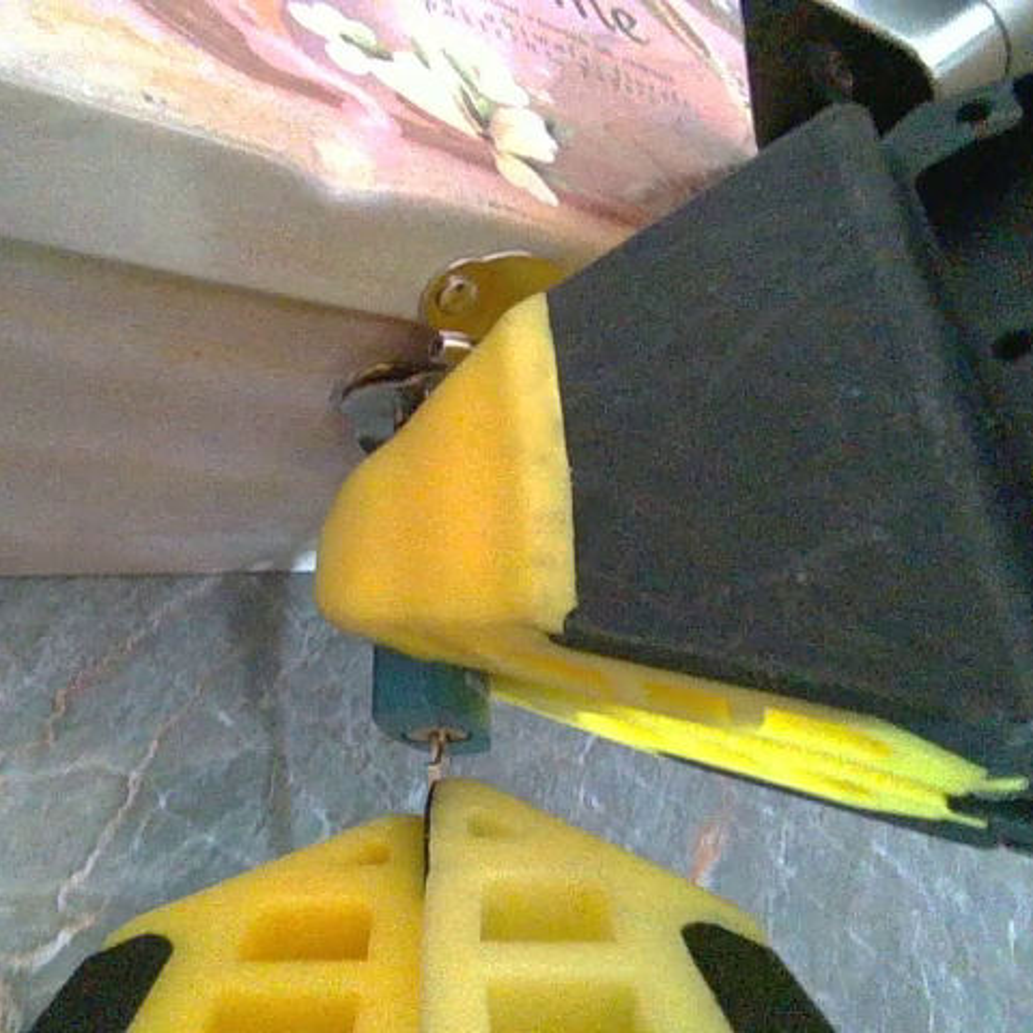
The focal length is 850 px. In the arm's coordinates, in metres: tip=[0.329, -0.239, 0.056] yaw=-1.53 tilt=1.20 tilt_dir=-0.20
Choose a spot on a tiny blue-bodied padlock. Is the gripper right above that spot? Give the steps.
Tiny blue-bodied padlock: at (429, 702)
Going straight down, the gripper lands at: (428, 831)
Error right in the picture: about -0.006 m
Error up in the picture: about 0.009 m
Picture right, in the arm's axes = (cos(yaw), sin(yaw)) = (cos(-1.53), sin(-1.53)) = (0.041, -0.999)
Picture up, in the arm's axes = (-sin(yaw), cos(yaw)) = (0.999, 0.041)
Move = error right * picture right + error up * picture up = -0.006 * (0.041, -0.999) + 0.009 * (0.999, 0.041) = (0.009, 0.006) m
Goal = tip + move = (0.329, -0.239) + (0.009, 0.006) = (0.338, -0.233) m
Distance to move = sqrt(0.009^2 + 0.006^2) = 0.011 m
Lined up (within 0.02 m)? 0.011 < 0.02, so yes
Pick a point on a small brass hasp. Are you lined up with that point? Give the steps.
Small brass hasp: at (472, 287)
Going straight down, the gripper lands at: (428, 831)
Error right in the picture: about -0.015 m, after correcting for the viewing angle (in raw pixels, the point is right of the landing spot)
Error up in the picture: about 0.046 m
Picture right, in the arm's axes = (cos(yaw), sin(yaw)) = (cos(-1.53), sin(-1.53)) = (0.041, -0.999)
Picture up, in the arm's axes = (-sin(yaw), cos(yaw)) = (0.999, 0.041)
Move = error right * picture right + error up * picture up = -0.015 * (0.041, -0.999) + 0.046 * (0.999, 0.041) = (0.045, 0.017) m
Goal = tip + move = (0.329, -0.239) + (0.045, 0.017) = (0.374, -0.222) m
Distance to move = sqrt(0.045^2 + 0.017^2) = 0.048 m
Lined up (within 0.02 m)? 0.048 >= 0.02, so no
